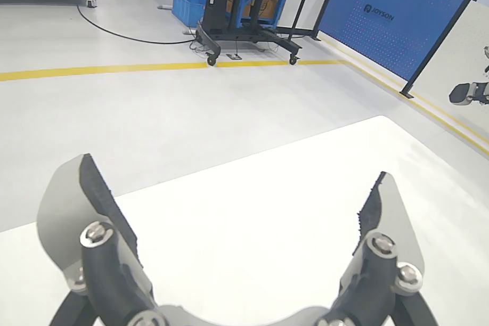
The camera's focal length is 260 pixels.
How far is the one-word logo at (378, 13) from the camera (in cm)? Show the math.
Physical size ≈ 38.6 cm
Edge pixels: (364, 6), (393, 20)
Apparent size = √((393 − 364)² + (20 − 6)²) = 32 px
Distance = focal length × physical size / apparent size = 260 × 38.6 / 32 = 313.6 cm
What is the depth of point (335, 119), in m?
2.029
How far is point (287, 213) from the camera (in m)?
0.394
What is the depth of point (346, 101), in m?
2.333
